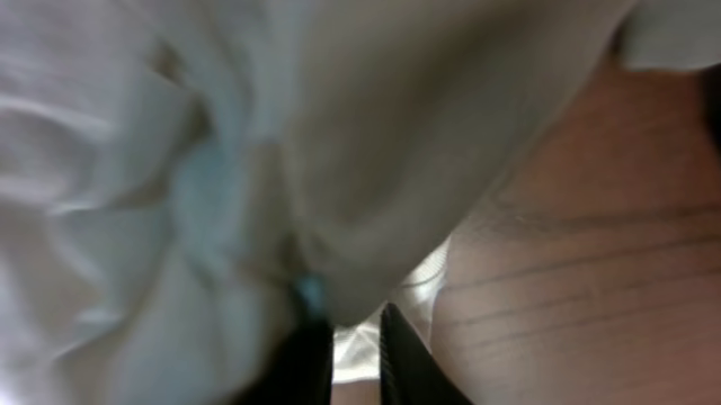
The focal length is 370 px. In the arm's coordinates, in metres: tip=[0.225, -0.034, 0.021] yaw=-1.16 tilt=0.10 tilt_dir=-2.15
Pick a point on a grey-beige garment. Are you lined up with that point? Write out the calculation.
Grey-beige garment: at (254, 142)
Where the gripper would land: (352, 257)
Offset right in the picture ≈ -0.028 m
Offset up in the picture ≈ 0.042 m
Picture right, in the arm's axes = (cos(yaw), sin(yaw)) = (cos(-1.16), sin(-1.16)) = (0.399, -0.917)
Picture up, in the arm's axes = (-sin(yaw), cos(yaw)) = (0.917, 0.399)
Move = offset right × picture right + offset up × picture up = -0.028 × (0.399, -0.917) + 0.042 × (0.917, 0.399) = (0.027, 0.042) m
Goal = tip + move = (0.225, -0.034) + (0.027, 0.042) = (0.252, 0.008) m
Length of the move = √(0.027² + 0.042²) = 0.050 m
Lined up (within 0.02 m)? 0.050 ≥ 0.02, so no
